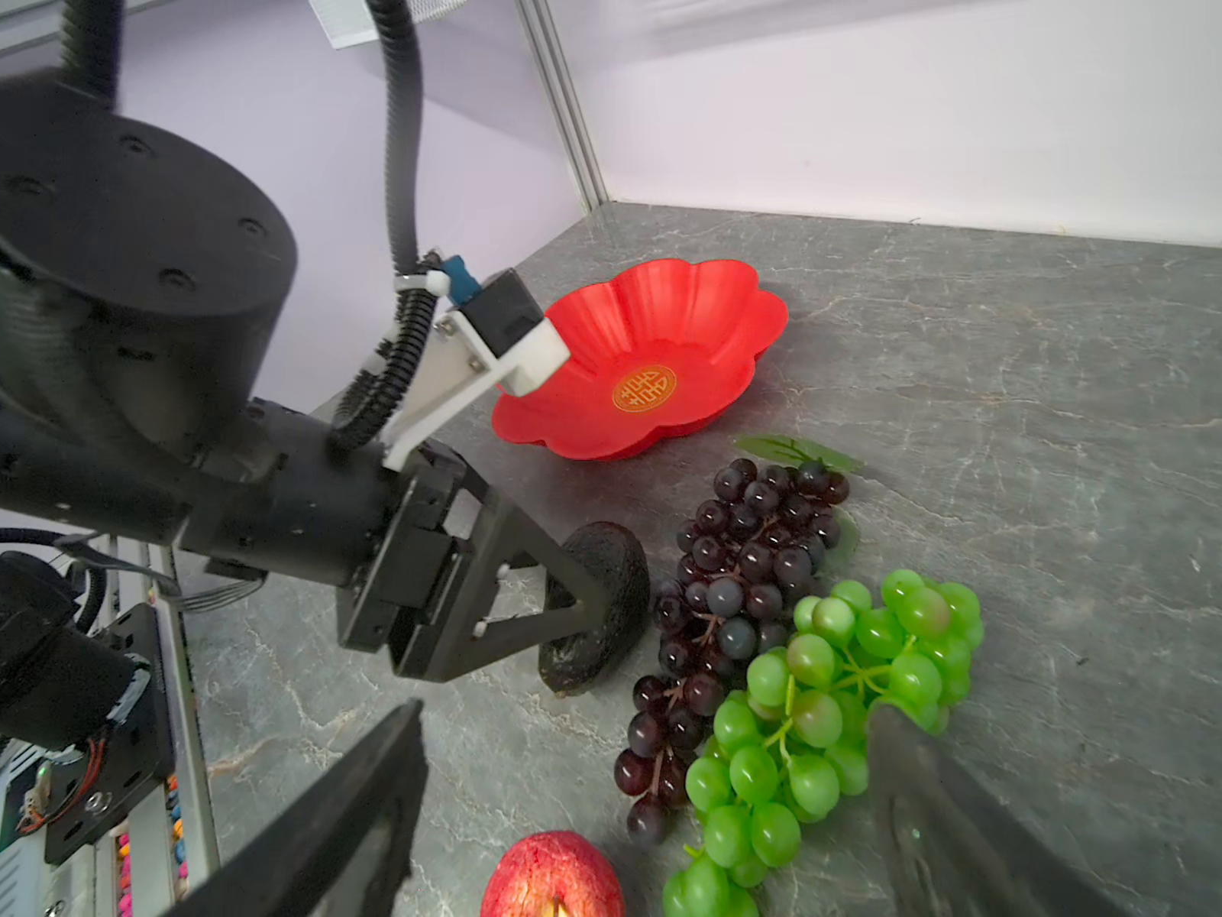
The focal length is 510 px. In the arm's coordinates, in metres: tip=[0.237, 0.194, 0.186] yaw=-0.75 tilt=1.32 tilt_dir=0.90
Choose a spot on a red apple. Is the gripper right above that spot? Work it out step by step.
Red apple: pixel (554, 874)
Going straight down, the gripper lands at: (757, 895)
Gap right in the picture ≈ -0.073 m
Gap up in the picture ≈ 0.006 m
Picture right, in the arm's axes = (cos(yaw), sin(yaw)) = (cos(-0.75), sin(-0.75)) = (0.732, -0.682)
Picture up, in the arm's axes = (-sin(yaw), cos(yaw)) = (0.682, 0.732)
Move = gap right × picture right + gap up × picture up = -0.073 × (0.732, -0.682) + 0.006 × (0.682, 0.732) = (-0.049, 0.054) m
Target = tip + move = (0.237, 0.194) + (-0.049, 0.054) = (0.188, 0.248) m
Distance to move = √((-0.049)² + 0.054²) = 0.073 m
Lined up (within 0.02 m)? 0.073 ≥ 0.02, so no
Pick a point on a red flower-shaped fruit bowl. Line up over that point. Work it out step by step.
Red flower-shaped fruit bowl: pixel (664, 318)
Going straight down, the gripper lands at: (757, 895)
Gap right in the picture ≈ -0.018 m
Gap up in the picture ≈ 0.414 m
Picture right, in the arm's axes = (cos(yaw), sin(yaw)) = (cos(-0.75), sin(-0.75)) = (0.732, -0.682)
Picture up, in the arm's axes = (-sin(yaw), cos(yaw)) = (0.682, 0.732)
Move = gap right × picture right + gap up × picture up = -0.018 × (0.732, -0.682) + 0.414 × (0.682, 0.732) = (0.269, 0.315) m
Target = tip + move = (0.237, 0.194) + (0.269, 0.315) = (0.506, 0.509) m
Distance to move = √(0.269² + 0.315²) = 0.414 m
Lined up already (within 0.02 m)? 0.414 ≥ 0.02, so no
